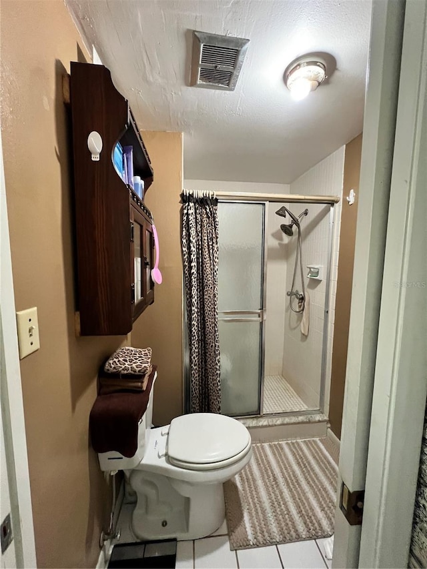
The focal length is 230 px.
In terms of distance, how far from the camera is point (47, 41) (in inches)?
27.8

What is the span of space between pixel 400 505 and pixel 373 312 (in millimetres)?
342

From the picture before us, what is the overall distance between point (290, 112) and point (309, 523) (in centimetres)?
235

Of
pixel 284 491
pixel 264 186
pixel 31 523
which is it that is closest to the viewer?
pixel 31 523

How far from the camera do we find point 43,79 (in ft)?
2.22

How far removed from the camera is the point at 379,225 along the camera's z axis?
1.34ft

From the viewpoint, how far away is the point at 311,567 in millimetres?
1104

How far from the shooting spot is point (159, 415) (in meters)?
1.81

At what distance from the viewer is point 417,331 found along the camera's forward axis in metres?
0.38

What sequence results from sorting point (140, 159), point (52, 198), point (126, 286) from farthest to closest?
1. point (140, 159)
2. point (126, 286)
3. point (52, 198)

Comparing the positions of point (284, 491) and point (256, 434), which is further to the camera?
point (256, 434)

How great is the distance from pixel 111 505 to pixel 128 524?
19cm

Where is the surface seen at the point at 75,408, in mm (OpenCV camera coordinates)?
(-506, 454, 850)

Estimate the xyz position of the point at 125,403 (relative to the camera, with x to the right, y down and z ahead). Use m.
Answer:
(-0.39, 0.52, 1.03)

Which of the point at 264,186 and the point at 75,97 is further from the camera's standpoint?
the point at 264,186

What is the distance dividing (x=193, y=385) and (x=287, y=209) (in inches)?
71.2

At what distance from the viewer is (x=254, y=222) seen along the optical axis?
1925 millimetres

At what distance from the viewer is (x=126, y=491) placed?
1.42 meters

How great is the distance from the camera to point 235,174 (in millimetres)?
2357

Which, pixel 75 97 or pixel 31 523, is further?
pixel 75 97

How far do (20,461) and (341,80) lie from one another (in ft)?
6.04

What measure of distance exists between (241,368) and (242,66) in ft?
6.61

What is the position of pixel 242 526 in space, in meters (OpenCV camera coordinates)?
(0.16, 1.32, 1.27)
